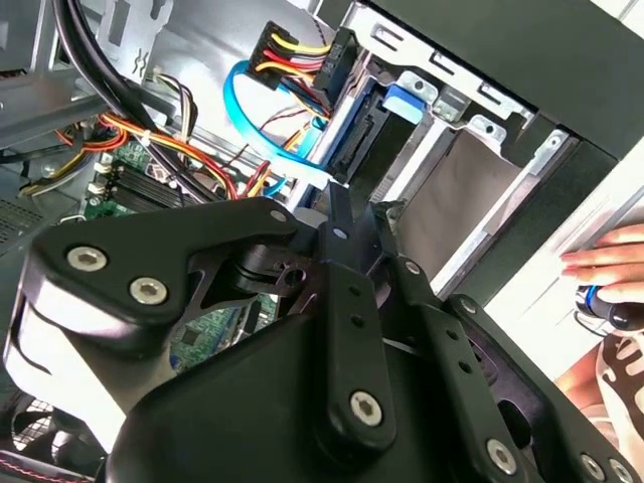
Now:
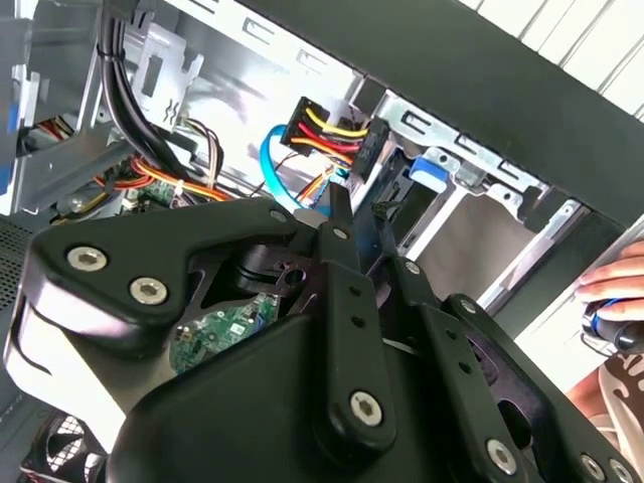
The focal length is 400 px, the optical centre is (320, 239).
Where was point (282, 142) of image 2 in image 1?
[245, 72]
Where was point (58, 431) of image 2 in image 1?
[27, 409]
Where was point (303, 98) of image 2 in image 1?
[269, 23]
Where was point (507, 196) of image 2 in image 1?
[489, 129]
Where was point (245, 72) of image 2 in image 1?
[222, 29]
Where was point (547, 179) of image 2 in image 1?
[531, 102]
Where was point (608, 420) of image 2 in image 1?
[603, 410]
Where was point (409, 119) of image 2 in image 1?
[378, 33]
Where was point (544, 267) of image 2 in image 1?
[530, 206]
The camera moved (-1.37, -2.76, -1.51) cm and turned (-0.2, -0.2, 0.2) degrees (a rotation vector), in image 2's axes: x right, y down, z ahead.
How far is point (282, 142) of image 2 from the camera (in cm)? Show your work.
In image 1: (245, 72)
Lens distortion: small
With the camera's turn undone = (245, 72) rotated by (0.2, 0.2, -0.2) degrees = (246, 71)
Disparity in y = 71 - 142 = -71 px
Pixels from centre = 71 - 239 = -168 px
Depth = (focal length * move down - pixels from centre * move ahead) / disparity = (400 * (-2.76) - (-168) * (-1.51)) / (-71) = (-1104 - 253.68) / (-71) = -1357.68 / (-71) = 19.1 cm
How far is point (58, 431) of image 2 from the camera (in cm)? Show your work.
In image 1: (27, 409)
Lens distortion: small
With the camera's turn undone = (27, 409) rotated by (0.2, 0.2, -0.2) degrees = (30, 408)
Disparity in x = 30 - 58 = -28 px
Pixels from centre = 30 - 320 = -290 px
Depth = (focal length * move right - pixels from centre * move ahead) / disparity = (400 * (-1.37) - (-290) * (-1.51)) / (-28) = (-548 - 437.9) / (-28) = -985.9 / (-28) = 35.2 cm
